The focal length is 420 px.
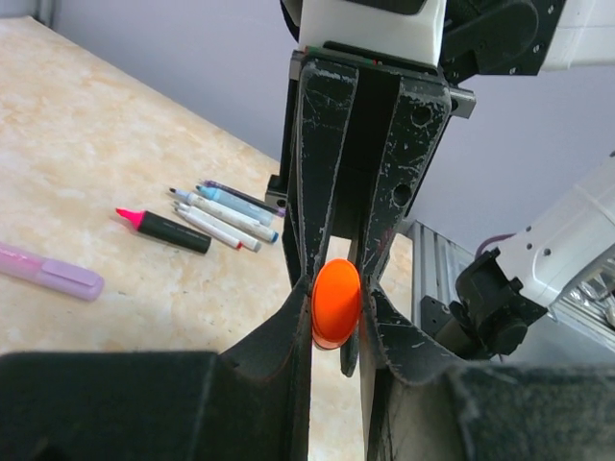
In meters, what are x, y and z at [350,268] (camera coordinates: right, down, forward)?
(0.013, 0.012, 0.129)

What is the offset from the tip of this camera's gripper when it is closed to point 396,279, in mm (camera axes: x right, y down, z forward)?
(119, 53, 453)

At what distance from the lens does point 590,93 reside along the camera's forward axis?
0.596 m

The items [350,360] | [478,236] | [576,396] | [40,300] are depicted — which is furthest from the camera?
[478,236]

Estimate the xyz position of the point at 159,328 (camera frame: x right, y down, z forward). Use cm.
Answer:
(-12.8, 8.5, 37.0)

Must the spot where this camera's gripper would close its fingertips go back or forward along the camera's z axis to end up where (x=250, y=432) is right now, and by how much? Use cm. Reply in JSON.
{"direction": "back", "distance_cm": 9.7}

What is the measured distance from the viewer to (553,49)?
9.20 inches

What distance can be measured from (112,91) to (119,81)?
0.040 m

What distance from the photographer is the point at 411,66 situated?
168 mm

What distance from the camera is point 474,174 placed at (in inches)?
27.65

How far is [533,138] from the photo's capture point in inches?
25.55

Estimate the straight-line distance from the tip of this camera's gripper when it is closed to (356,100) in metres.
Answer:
0.077

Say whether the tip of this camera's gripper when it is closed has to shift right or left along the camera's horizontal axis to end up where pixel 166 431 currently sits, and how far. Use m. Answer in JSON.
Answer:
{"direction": "left", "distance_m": 0.022}

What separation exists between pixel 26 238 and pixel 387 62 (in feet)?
1.166

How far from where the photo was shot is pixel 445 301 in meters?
0.613

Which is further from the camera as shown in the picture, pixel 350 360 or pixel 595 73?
pixel 595 73

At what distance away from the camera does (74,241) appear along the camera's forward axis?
39.8 centimetres

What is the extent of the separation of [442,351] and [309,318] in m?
0.043

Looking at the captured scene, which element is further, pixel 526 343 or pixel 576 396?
pixel 526 343

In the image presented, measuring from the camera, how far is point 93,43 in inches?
28.92

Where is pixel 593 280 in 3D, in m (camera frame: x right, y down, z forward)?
(0.638, 0.113, 0.873)

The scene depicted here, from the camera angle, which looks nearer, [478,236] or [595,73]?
[595,73]

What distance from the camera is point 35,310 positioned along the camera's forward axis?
334 millimetres

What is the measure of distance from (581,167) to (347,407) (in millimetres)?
561

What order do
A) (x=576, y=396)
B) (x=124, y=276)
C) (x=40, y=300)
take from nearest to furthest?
(x=576, y=396) < (x=40, y=300) < (x=124, y=276)

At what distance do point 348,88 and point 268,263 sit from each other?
358 mm

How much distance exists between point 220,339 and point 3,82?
0.420 m
